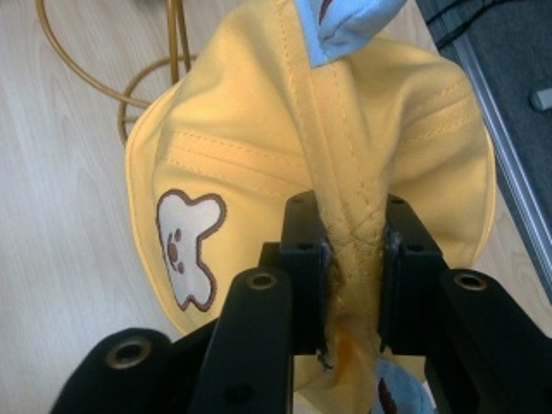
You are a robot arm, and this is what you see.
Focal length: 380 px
The depth of pixel x=6, y=319 is 36.5 cm.
Pixel x=6, y=192 appears at a camera distance of 38.7 cm.
Given pixel x=114, y=240 and pixel x=413, y=226, the farther one from the lens is pixel x=114, y=240.
The distance from the camera to pixel x=14, y=316 is 36.7 cm.
